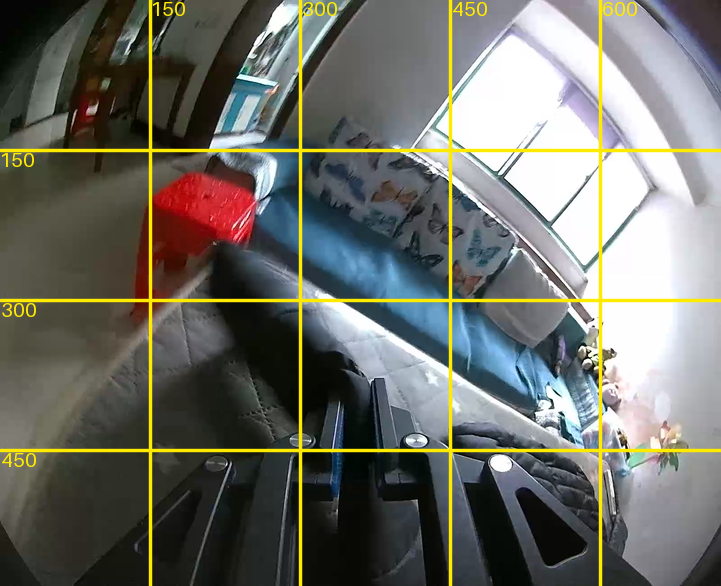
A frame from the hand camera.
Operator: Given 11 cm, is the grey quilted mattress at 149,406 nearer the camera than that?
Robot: No.
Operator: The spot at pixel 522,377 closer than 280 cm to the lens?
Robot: Yes.
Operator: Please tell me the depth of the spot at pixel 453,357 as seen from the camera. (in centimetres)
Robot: About 112.5 cm.
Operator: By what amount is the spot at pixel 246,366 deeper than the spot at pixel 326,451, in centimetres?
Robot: About 16.0 cm.
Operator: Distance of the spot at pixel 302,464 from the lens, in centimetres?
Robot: About 7.0 cm.
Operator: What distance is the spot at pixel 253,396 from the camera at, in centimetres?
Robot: About 21.7 cm.
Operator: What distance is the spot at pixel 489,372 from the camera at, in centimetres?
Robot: About 118.0 cm.
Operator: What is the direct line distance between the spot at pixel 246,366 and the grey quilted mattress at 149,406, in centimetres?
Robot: About 9.8 cm.
